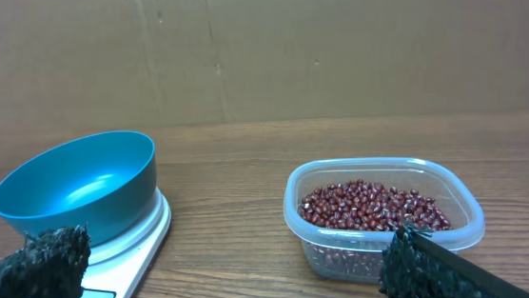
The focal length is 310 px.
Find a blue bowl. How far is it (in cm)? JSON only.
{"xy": [86, 183], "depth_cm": 40.8}
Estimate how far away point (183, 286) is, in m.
0.303
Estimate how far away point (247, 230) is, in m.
0.361
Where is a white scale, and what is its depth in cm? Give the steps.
Pixel: (122, 258)
Endpoints: (109, 240), (150, 264)
Span in the image = sqrt((150 - 109)**2 + (264 - 240)**2) = 48 px
True span ~ 4.9 cm
Distance = focal length * true span / span in the image = 310 * 4.9 / 48 = 31.6 cm
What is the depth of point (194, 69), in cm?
62.3
